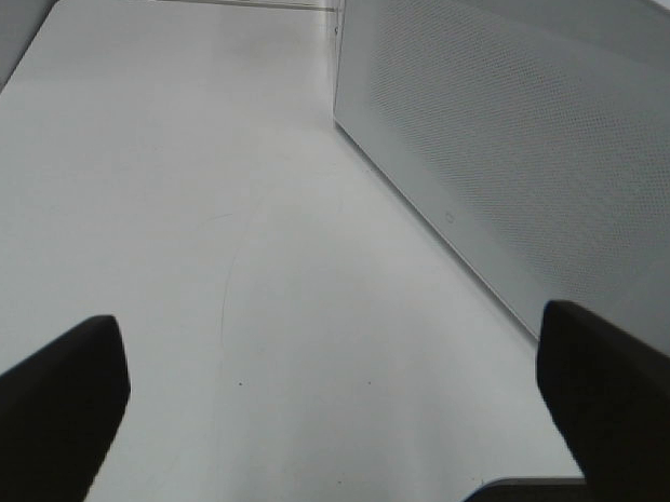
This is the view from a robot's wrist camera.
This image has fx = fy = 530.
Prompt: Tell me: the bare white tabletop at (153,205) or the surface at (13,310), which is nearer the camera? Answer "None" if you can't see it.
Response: The surface at (13,310) is closer.

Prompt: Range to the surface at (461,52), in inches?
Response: It's roughly 13.7 inches from the lens.

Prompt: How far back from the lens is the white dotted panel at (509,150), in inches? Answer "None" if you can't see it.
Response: The white dotted panel at (509,150) sits about 13.6 inches away.

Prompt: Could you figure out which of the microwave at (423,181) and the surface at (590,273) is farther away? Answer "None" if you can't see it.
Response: None

